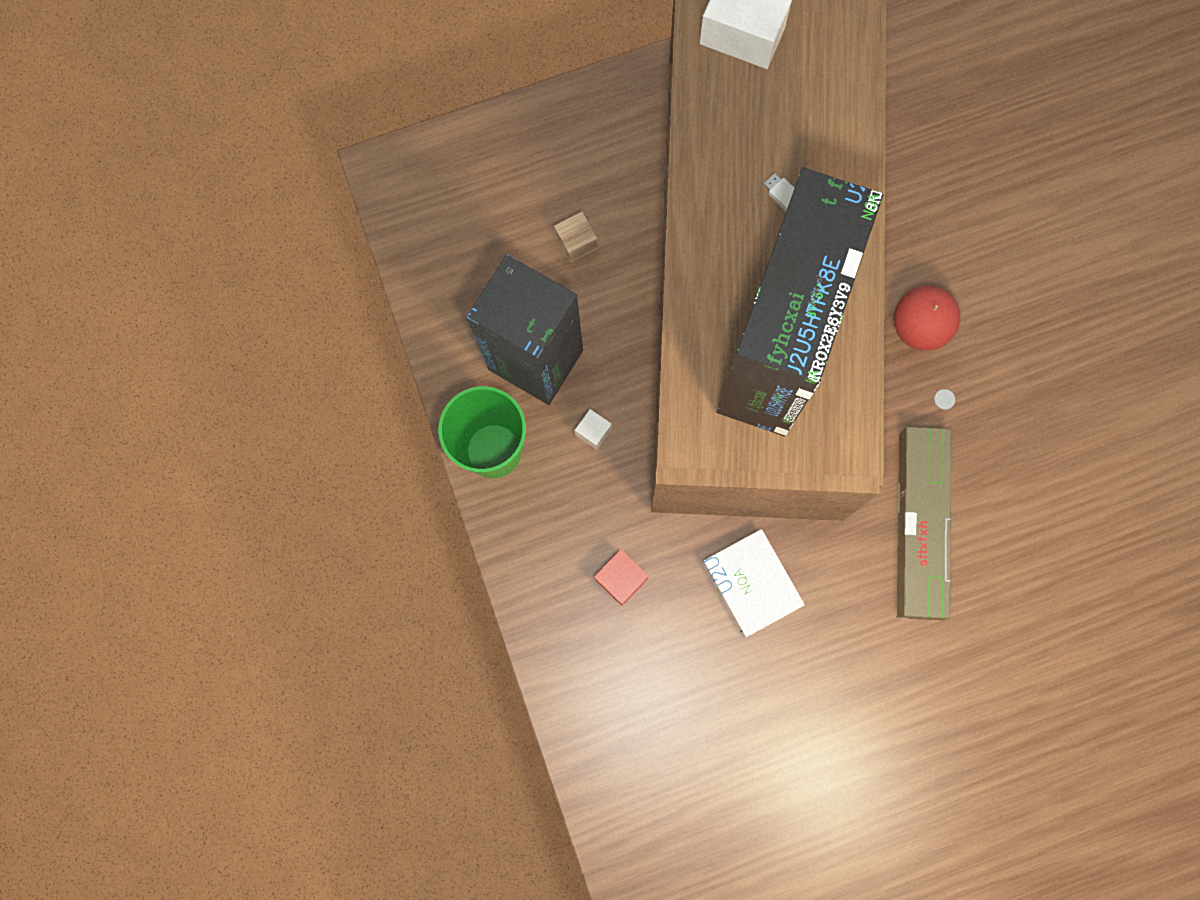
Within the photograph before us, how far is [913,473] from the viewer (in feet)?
4.199

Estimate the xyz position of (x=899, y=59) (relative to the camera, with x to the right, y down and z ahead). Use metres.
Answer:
(0.326, -0.426, 1.400)

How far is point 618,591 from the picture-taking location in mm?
1261

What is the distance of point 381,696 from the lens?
2129mm

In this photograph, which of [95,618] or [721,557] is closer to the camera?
[721,557]

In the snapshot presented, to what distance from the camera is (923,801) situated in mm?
1257

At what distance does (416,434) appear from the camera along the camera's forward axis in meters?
2.209

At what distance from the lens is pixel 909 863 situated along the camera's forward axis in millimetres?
1246

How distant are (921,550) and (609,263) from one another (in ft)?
1.436

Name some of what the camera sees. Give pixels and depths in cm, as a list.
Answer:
- coin (944, 399): 132.8 cm

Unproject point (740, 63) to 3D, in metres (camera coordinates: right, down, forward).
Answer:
(0.132, -0.362, 1.203)

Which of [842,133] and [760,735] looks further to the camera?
[760,735]

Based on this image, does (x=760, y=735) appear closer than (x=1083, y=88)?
Yes

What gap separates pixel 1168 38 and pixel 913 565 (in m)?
0.656

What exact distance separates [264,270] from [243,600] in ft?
1.903

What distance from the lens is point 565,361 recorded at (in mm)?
1282

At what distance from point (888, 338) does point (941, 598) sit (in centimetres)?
27.8

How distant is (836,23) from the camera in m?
1.209
